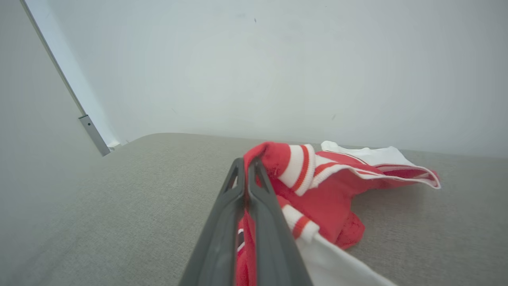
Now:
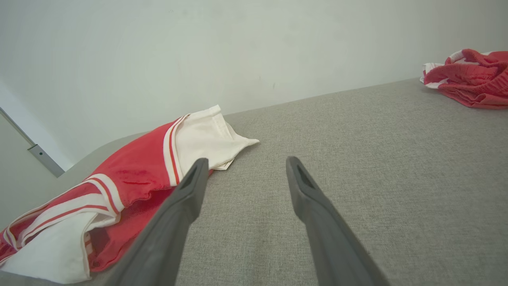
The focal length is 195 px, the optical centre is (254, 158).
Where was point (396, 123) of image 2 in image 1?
out of view
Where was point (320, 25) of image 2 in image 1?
[409, 64]
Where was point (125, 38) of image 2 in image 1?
[188, 41]
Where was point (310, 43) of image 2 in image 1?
[391, 82]
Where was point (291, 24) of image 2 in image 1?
[373, 57]
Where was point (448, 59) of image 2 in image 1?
out of view
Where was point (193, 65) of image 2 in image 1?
[251, 81]
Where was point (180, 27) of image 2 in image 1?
[246, 40]
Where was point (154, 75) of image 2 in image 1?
[208, 83]
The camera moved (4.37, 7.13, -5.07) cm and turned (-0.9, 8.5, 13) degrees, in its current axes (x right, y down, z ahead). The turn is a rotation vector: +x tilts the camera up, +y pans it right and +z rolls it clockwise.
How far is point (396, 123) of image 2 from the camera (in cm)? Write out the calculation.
Match in image 1: out of view, so can't triangulate
Depth by eye ≈ 24.7 cm
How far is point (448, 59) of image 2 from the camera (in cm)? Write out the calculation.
Match in image 1: out of view, so can't triangulate
Depth by eye ≈ 27.8 cm
